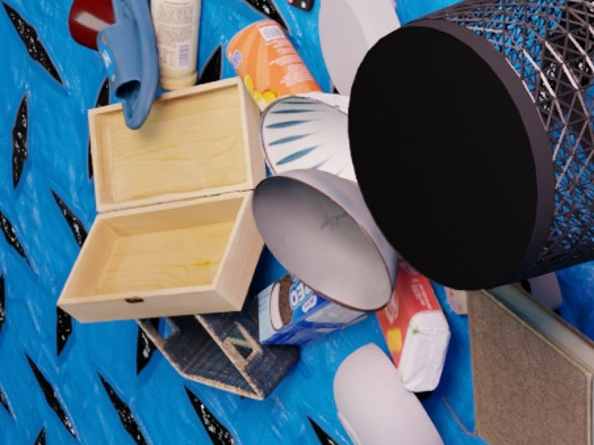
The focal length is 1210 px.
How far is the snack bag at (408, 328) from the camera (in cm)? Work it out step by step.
Opposite edges: (399, 262), (439, 384)
Real span ≈ 11.7 cm
Span in the image = √((439 - 399)² + (384 - 262)²) = 128 px
Distance = focal length × real span / span in the image = 1210 × 11.7 / 128 = 110.6 cm
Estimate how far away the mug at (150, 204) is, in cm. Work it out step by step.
Opposite edges: (96, 210), (203, 196)
Real span ≈ 12.9 cm
Span in the image = √((203 - 96)² + (210 - 196)²) = 108 px
Distance = focal length × real span / span in the image = 1210 × 12.9 / 108 = 144.5 cm
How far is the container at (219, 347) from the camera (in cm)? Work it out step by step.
Opposite edges: (156, 347), (299, 348)
Real span ≈ 16.3 cm
Span in the image = √((299 - 156)² + (348 - 347)²) = 143 px
Distance = focal length × real span / span in the image = 1210 × 16.3 / 143 = 137.9 cm
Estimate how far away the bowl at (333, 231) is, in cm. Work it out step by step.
Opposite edges: (286, 171), (366, 312)
Real span ≈ 13.8 cm
Span in the image = √((366 - 286)² + (312 - 171)²) = 162 px
Distance = focal length × real span / span in the image = 1210 × 13.8 / 162 = 103.1 cm
